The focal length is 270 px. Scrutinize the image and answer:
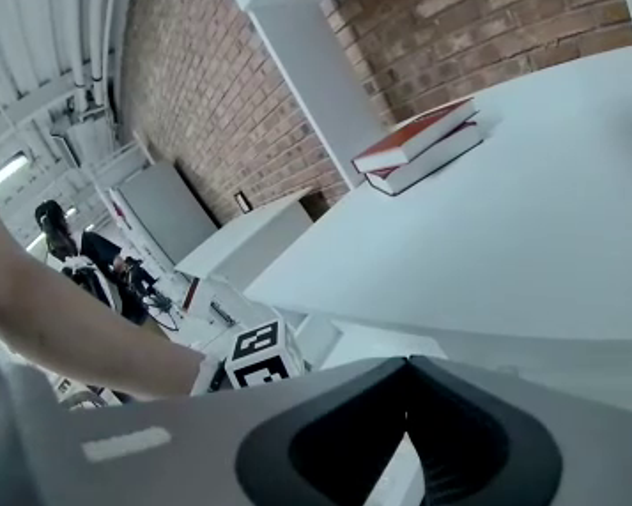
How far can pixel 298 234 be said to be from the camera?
1.196m

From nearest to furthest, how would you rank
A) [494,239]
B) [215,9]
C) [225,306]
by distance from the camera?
[494,239] → [215,9] → [225,306]

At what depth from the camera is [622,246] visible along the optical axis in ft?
0.345

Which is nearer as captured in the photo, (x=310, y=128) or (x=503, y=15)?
(x=503, y=15)

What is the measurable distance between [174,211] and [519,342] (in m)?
2.453

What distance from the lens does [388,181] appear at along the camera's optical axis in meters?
0.429

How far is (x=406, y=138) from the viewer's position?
0.407m

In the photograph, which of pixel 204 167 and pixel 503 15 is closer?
pixel 503 15

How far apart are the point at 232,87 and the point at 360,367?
4.591ft

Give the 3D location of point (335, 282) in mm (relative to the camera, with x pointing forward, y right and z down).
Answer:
(349, 24, 37)

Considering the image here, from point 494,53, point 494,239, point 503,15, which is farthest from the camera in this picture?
point 494,53

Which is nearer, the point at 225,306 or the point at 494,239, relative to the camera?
the point at 494,239

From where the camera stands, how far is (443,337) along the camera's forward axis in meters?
0.192

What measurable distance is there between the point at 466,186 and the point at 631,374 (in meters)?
0.291

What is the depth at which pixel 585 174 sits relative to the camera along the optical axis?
0.562ft

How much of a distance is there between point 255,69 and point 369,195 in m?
0.863

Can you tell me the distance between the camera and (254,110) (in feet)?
3.845

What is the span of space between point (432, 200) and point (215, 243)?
1.442 m

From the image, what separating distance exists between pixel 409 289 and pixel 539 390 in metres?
0.183

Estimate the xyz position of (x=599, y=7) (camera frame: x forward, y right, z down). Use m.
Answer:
(0.196, 0.525, -0.506)

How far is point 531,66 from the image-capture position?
0.386 metres

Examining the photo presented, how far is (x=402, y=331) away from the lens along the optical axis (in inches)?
8.93

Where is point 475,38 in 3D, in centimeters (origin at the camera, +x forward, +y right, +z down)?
(43.6, 34.1, -51.8)
